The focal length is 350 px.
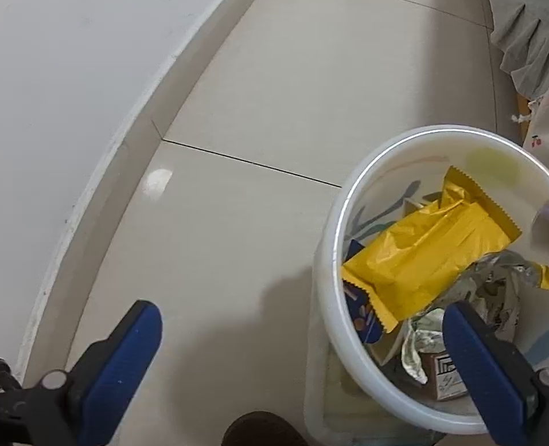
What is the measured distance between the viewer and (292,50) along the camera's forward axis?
2.115 feet

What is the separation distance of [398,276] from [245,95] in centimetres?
49.4

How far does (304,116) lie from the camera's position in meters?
0.582

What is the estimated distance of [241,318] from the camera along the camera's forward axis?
46.5 cm

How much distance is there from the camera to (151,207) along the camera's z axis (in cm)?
52.9

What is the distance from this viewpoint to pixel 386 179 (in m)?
0.223

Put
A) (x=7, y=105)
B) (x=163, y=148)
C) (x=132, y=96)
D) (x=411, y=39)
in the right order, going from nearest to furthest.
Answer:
1. (x=7, y=105)
2. (x=132, y=96)
3. (x=163, y=148)
4. (x=411, y=39)

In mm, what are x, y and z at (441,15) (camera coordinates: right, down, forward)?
(407, -515, 694)

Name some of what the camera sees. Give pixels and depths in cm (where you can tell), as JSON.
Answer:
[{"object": "crumpled foil wrapper", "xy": [476, 294]}, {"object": "white wall", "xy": [28, 49], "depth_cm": 26.7}, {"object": "yellow wrapper", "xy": [424, 254], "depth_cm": 21.1}, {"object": "white trash bin", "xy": [435, 140], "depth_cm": 20.1}]

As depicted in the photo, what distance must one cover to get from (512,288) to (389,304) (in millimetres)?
119

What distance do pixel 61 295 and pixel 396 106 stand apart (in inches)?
24.48

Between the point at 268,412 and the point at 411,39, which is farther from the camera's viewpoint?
the point at 411,39

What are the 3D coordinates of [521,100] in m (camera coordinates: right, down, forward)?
(0.488, -0.241, 0.544)

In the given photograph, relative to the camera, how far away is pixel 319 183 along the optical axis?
534mm

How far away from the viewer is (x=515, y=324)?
216mm

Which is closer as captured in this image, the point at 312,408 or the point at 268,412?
the point at 312,408

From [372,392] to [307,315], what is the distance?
0.318m

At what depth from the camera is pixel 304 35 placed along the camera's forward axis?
0.663 m
